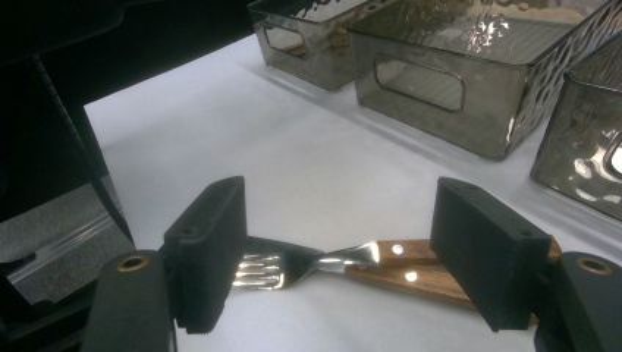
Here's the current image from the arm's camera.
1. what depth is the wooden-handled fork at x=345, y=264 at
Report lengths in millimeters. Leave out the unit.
185
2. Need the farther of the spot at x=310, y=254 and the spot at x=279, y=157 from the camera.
spot at x=279, y=157
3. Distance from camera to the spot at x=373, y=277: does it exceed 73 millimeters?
yes
